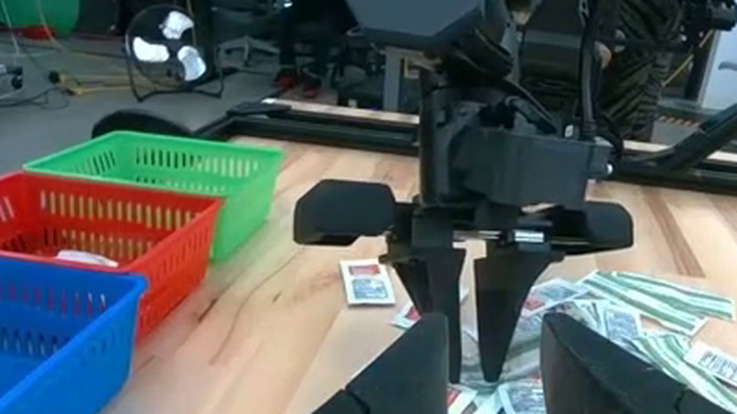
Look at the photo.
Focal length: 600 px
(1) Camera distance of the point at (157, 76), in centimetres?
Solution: Approximately 379.6 cm.
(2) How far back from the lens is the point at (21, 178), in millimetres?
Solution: Close to 438 mm.
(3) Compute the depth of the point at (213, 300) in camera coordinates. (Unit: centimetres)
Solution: Maybe 40.1 cm.
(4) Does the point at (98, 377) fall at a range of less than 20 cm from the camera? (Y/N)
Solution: N.
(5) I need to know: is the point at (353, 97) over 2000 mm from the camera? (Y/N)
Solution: Y.
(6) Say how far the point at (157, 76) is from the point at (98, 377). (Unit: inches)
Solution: Close to 148.6 in.
